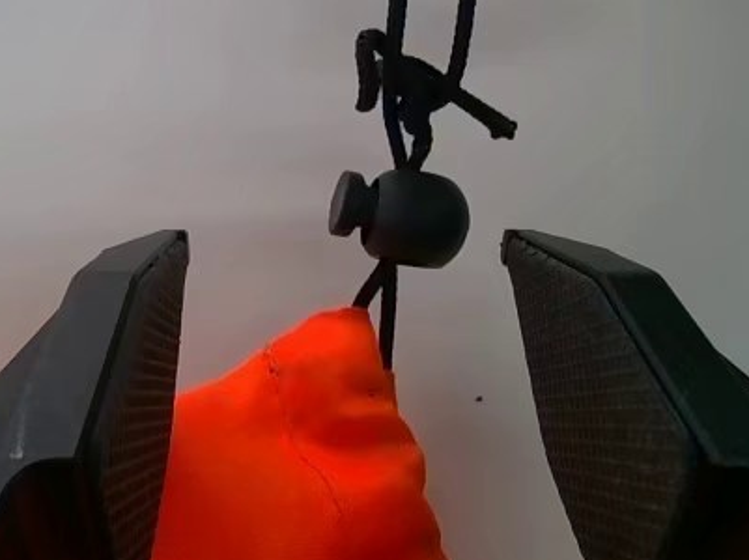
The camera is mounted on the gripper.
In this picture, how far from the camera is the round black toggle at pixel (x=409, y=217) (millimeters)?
96 mm.

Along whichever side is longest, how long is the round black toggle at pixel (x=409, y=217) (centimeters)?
2 cm.

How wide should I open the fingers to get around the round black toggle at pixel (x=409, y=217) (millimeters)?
12 mm.

